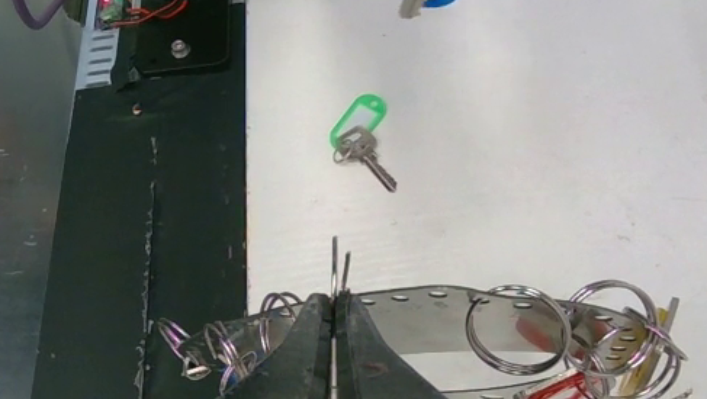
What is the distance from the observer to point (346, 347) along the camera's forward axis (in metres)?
0.106

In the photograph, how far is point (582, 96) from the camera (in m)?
0.423

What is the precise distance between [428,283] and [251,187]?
0.430ft

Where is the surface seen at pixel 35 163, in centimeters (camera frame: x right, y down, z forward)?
(-22.1, -2.5, 43.1)

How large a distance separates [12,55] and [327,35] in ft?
0.800

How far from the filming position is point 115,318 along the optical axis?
0.373 m

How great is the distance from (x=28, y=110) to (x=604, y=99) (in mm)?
404

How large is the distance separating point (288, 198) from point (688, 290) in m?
0.242

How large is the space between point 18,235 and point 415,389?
1.285ft

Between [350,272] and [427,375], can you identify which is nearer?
[427,375]

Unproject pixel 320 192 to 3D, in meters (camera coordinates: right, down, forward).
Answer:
(-0.022, -0.004, 0.404)

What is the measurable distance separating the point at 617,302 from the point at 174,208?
27.6 cm

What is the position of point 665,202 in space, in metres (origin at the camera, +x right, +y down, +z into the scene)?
(0.188, 0.002, 0.381)

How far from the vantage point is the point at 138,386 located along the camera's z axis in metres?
0.350

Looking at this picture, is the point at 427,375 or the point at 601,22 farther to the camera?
the point at 601,22

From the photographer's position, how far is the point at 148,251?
15.42 inches

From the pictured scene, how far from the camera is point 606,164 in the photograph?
397 millimetres

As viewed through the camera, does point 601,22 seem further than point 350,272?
Yes

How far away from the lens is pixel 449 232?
38.3 cm

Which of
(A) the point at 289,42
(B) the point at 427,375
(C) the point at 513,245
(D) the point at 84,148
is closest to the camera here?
(B) the point at 427,375

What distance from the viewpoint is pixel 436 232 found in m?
0.384

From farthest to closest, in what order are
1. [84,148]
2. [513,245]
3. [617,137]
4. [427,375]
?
[84,148] → [617,137] → [513,245] → [427,375]

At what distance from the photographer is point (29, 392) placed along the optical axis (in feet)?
1.164
